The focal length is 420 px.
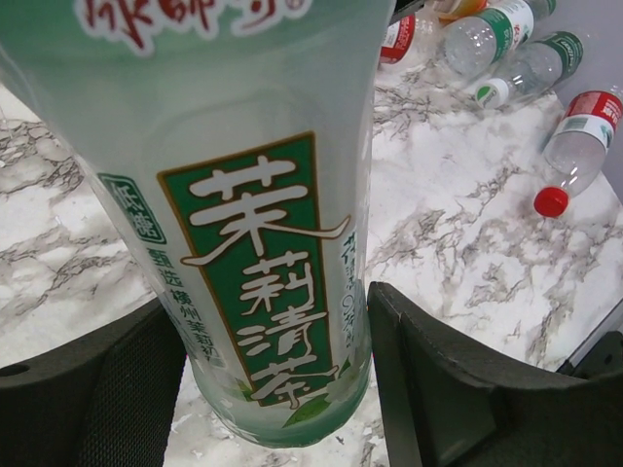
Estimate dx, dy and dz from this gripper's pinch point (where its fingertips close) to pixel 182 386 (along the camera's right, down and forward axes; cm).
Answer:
(-8.2, 9.0, 15.2)

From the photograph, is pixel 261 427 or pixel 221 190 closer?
pixel 221 190

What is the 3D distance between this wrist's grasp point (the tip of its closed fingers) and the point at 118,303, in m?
0.199

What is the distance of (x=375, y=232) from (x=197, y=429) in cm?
22.9

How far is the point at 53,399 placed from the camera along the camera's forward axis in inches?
2.40

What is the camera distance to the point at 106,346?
86mm

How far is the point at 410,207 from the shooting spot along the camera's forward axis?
43.1 centimetres

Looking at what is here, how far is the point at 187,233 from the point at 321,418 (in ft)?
0.275

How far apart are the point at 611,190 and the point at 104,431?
686 millimetres

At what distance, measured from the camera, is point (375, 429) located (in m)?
0.350

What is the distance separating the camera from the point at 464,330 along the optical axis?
41.7 centimetres

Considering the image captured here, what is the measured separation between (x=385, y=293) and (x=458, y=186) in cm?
37.4

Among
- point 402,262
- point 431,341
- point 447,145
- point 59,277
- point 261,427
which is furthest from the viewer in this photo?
point 447,145

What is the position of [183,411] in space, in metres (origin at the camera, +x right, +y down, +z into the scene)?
(-0.091, 0.127, 0.296)

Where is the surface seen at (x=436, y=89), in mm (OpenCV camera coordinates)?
(146, -169, 497)

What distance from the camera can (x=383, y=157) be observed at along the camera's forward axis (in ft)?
1.428

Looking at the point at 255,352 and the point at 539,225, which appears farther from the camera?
the point at 539,225

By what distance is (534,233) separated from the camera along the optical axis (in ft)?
1.631

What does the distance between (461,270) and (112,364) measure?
0.404 meters

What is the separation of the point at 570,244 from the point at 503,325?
16.3 centimetres

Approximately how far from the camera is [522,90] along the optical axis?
19.52 inches

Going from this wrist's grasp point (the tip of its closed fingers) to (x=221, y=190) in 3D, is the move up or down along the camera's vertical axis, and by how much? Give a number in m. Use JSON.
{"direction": "up", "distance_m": 0.027}

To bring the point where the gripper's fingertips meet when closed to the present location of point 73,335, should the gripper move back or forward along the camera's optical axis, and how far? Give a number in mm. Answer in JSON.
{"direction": "forward", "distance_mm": 132}

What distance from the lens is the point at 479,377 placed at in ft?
0.224

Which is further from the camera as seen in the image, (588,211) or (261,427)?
(588,211)

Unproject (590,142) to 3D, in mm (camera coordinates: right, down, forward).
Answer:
(324, -106, 496)

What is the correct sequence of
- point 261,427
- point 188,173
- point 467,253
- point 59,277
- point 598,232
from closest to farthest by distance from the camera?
point 188,173 → point 261,427 → point 59,277 → point 467,253 → point 598,232
